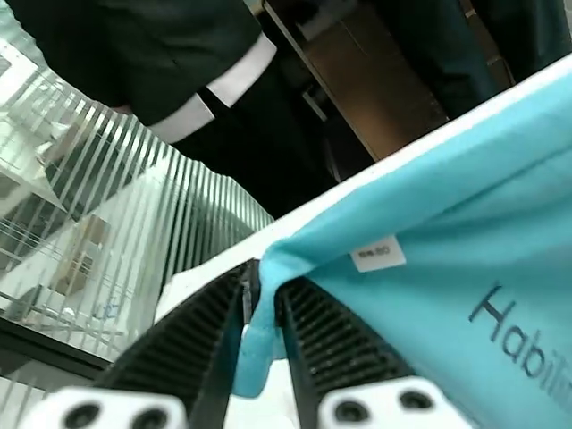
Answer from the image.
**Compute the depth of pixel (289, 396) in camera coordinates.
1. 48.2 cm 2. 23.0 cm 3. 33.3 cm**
1.

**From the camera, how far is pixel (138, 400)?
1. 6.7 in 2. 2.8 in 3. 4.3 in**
2.

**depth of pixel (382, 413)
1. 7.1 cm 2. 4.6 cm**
1.

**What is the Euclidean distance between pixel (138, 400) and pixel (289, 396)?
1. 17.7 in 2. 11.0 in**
1.

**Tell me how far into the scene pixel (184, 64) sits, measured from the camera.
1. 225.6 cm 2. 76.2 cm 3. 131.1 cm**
2.

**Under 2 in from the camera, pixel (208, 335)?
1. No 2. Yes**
1.

